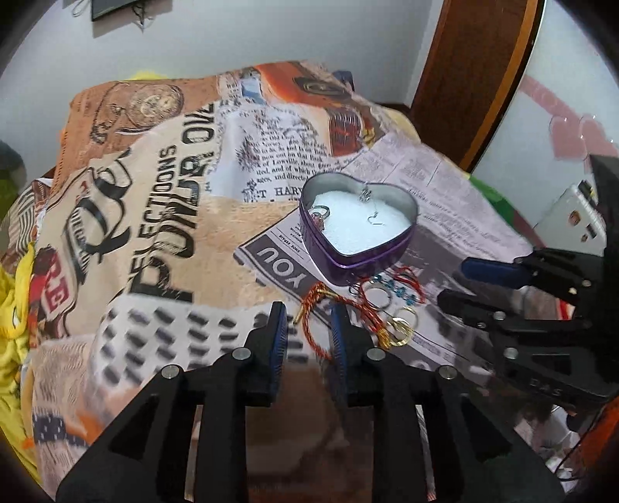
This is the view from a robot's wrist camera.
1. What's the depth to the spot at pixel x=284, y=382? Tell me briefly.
10.5 centimetres or so.
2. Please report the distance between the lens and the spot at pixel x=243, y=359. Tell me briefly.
Its depth is about 7.4 centimetres.
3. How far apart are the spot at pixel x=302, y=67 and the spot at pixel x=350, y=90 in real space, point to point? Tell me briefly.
16.5 centimetres
